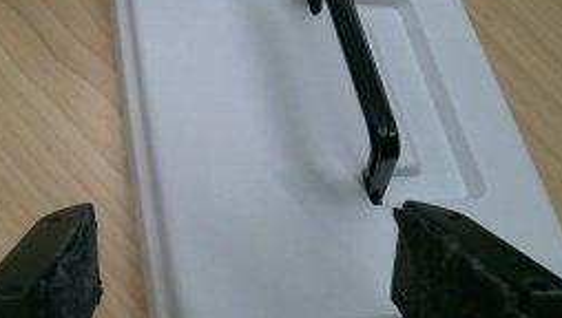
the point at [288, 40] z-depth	219 mm
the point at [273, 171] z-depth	184 mm
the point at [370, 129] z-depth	170 mm
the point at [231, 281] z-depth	158 mm
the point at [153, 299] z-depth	159 mm
